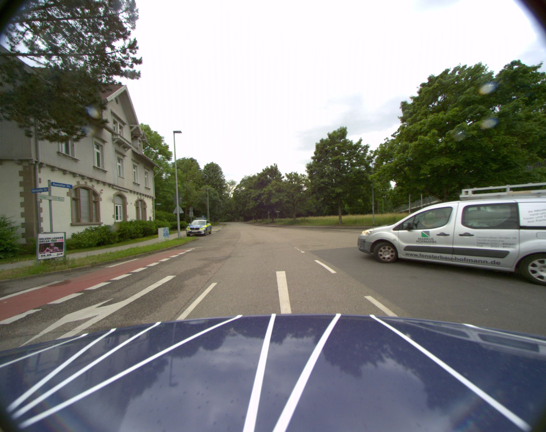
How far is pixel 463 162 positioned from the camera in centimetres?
1384

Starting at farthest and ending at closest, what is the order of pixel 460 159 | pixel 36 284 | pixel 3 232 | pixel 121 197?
pixel 121 197, pixel 460 159, pixel 3 232, pixel 36 284

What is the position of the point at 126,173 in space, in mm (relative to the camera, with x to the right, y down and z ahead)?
(-14458, -4316, 18755)

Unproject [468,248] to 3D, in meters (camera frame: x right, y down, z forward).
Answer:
(4.31, 0.67, 4.24)

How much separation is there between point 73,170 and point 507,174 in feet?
103

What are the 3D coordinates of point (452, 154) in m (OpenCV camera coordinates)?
(14.59, -5.15, 15.69)

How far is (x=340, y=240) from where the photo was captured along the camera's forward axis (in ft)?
37.8

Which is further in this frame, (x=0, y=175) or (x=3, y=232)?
(x=0, y=175)

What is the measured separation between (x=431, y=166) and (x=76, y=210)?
25259mm

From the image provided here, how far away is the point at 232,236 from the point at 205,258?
10380 mm

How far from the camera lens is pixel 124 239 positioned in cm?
1395

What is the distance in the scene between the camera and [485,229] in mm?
4505

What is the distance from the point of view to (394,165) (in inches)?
651

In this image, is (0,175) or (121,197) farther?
(121,197)

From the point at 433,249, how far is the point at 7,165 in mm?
18069

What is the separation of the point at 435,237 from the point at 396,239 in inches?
32.7

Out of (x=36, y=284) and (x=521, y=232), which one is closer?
(x=521, y=232)

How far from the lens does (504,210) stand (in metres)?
3.93

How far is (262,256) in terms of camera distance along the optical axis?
8105mm

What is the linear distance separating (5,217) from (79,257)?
175 inches

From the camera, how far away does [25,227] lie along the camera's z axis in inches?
380

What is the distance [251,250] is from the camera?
31.5ft

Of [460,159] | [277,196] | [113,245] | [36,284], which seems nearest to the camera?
[36,284]
